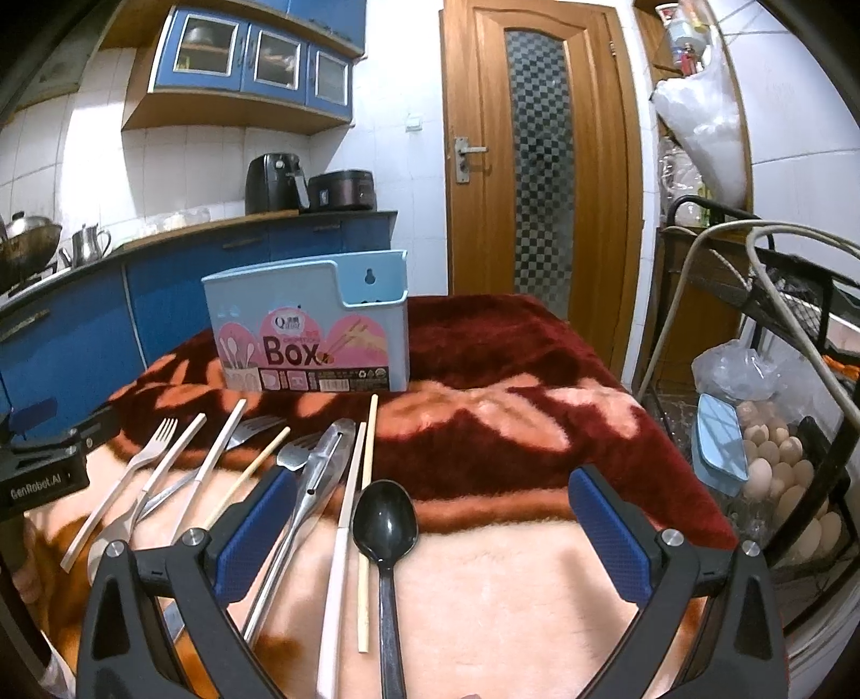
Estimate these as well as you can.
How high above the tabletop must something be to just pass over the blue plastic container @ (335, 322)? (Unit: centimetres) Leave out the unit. 10.4
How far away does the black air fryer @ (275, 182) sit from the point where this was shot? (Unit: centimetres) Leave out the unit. 99.3
